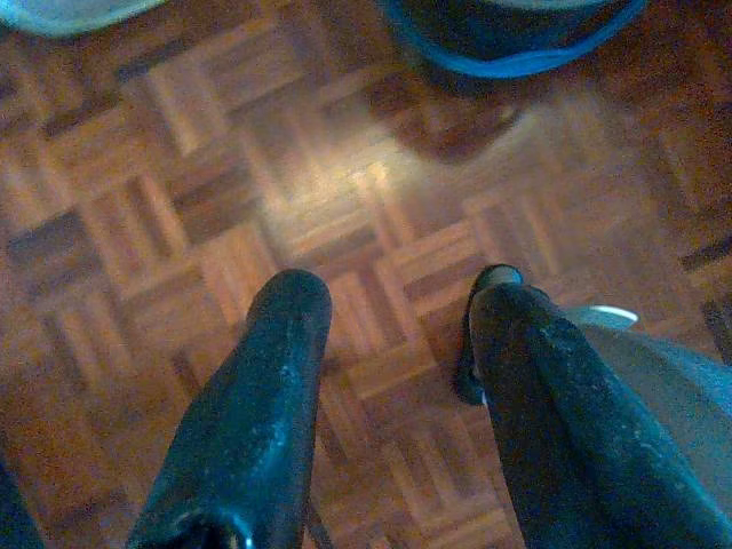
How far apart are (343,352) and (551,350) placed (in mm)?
583

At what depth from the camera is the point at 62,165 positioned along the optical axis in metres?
0.64

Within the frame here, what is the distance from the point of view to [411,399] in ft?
2.12

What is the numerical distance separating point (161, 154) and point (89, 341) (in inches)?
11.17

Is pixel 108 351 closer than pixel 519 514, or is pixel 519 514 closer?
pixel 519 514

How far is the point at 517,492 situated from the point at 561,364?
0.02 meters

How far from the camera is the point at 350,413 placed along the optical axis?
653mm

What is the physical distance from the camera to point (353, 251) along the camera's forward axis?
63.1 cm

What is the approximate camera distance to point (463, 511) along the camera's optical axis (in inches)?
26.04

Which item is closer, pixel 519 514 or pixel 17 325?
pixel 519 514

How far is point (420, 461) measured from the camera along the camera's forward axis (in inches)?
25.65

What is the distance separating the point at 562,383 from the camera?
64mm

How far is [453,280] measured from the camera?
63.0 cm

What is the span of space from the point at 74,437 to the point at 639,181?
87.7 cm

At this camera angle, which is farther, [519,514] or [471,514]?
[471,514]

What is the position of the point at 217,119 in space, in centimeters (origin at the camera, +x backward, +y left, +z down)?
(-62.6, 21.3, -21.5)

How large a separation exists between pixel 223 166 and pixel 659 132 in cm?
59.4

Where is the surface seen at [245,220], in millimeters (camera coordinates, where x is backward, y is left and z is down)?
(-630, 175, -77)

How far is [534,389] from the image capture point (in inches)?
2.72

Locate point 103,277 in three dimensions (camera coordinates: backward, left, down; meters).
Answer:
(-0.644, 0.381, 0.001)

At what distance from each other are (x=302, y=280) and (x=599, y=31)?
1.547ft
